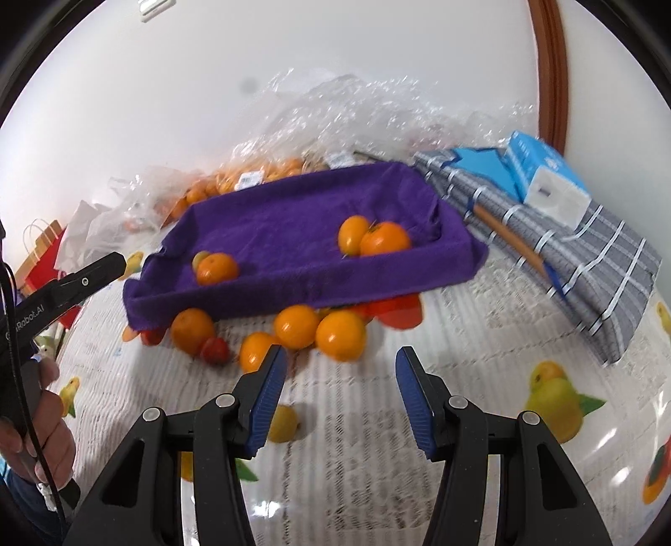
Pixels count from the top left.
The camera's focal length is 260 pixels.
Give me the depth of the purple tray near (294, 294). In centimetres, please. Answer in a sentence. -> In camera coordinates, the purple tray near (294, 294) has a depth of 19.8 cm.
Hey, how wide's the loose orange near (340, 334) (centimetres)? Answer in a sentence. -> The span of the loose orange near (340, 334) from edge to edge is 3.3 cm.
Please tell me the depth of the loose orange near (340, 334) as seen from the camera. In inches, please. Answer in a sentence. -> From where the picture was taken, the loose orange near (340, 334) is about 6.3 in away.
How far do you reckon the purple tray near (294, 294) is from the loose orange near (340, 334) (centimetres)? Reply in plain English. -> Straight-line distance, the purple tray near (294, 294) to the loose orange near (340, 334): 5.7 cm.
